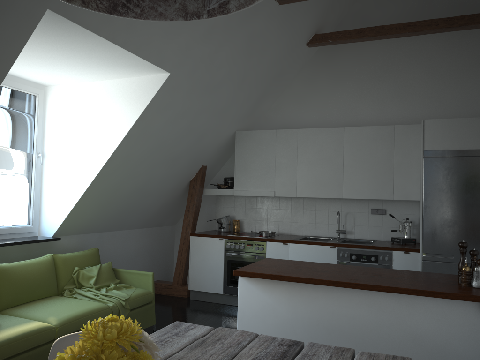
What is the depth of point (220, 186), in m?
6.150
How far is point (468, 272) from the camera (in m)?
2.599
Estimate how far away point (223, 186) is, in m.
6.095
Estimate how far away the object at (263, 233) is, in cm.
574.3
